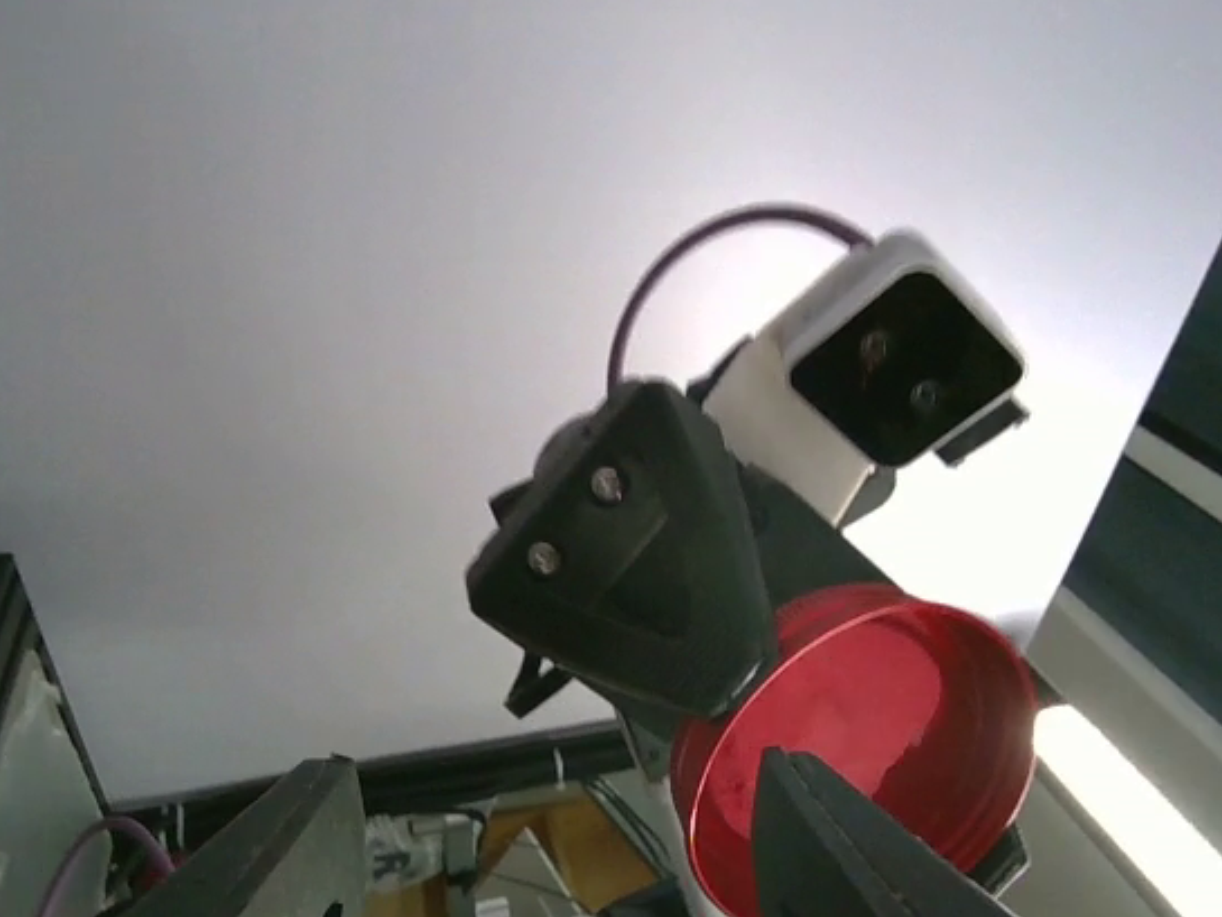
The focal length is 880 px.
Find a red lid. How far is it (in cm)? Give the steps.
Location: (895, 689)
Opposite edges: (673, 790), (1032, 692)
Apparent size = sqrt((1032 - 673)**2 + (790 - 692)**2) = 372 px
True size ~ 6.3 cm
Distance = focal length * true size / apparent size = 880 * 6.3 / 372 = 14.9 cm
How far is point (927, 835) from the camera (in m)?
0.16
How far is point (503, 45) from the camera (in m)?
0.49
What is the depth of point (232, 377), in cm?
56.0
